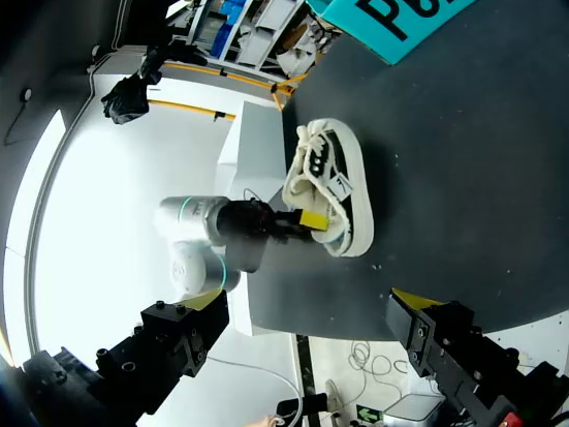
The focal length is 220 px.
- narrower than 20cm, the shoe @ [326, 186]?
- Yes.
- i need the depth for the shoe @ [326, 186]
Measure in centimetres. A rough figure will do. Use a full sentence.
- The photo places the shoe @ [326, 186] at a depth of 30cm.
